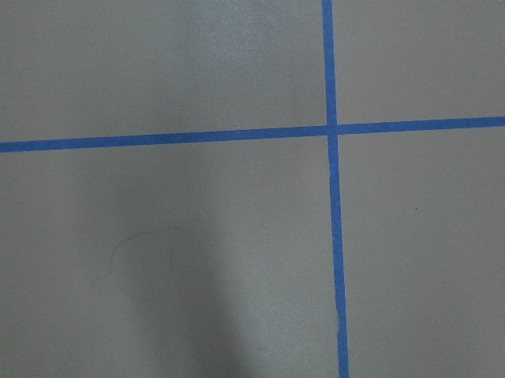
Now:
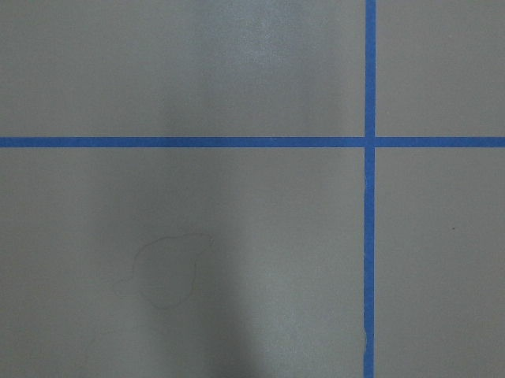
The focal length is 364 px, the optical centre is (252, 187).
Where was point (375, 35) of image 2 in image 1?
[333, 27]
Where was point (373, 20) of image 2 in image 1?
[330, 12]
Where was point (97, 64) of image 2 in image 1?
[64, 68]
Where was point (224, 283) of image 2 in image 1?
[200, 273]
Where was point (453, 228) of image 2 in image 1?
[416, 209]
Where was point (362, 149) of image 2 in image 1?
[325, 137]
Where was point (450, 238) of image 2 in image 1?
[414, 218]
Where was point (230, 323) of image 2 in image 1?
[208, 311]
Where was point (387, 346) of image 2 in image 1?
[359, 324]
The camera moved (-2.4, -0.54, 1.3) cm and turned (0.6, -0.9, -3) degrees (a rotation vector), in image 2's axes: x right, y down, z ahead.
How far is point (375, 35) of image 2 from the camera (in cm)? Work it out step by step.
Same point in image 1: (333, 27)
Lens distortion: small
With the camera's turn undone = (333, 27) rotated by (-0.6, 0.9, 3) degrees = (347, 36)
Shift in x = 347 − 375 = -28 px
Pixels from centre = 347 − 252 = 95 px
Depth = (focal length × move right − pixels from centre × move ahead) / shift = (364 × (-2.4) − 95 × 1.3) / (-28) = (-873.6 − 123.5) / (-28) = -997.1 / (-28) = 35.6 cm
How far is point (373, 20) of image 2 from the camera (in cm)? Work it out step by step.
Same point in image 1: (330, 12)
Lens distortion: small
With the camera's turn undone = (330, 12) rotated by (-0.6, 0.9, 3) degrees = (345, 20)
Shift in x = 345 − 373 = -28 px
Pixels from centre = 345 − 252 = 93 px
Depth = (focal length × move right − pixels from centre × move ahead) / shift = (364 × (-2.4) − 93 × 1.3) / (-28) = (-873.6 − 120.9) / (-28) = -994.5 / (-28) = 35.5 cm
